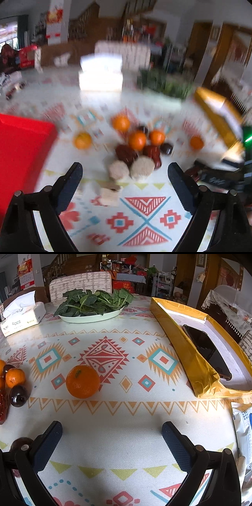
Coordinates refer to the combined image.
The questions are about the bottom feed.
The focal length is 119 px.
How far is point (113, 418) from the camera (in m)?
0.119
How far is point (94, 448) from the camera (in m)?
0.101
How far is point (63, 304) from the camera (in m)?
0.216
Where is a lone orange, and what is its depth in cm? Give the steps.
Position in the image: (83, 382)
Edge pixels: (69, 393), (95, 370)
Size in pixels = √((95 - 69)² + (393 - 370)²) = 35 px
Real size ≈ 3.5 cm
Distance from the camera = focal length · real size / size in pixels = 119 · 3.5 / 35 = 11.9 cm
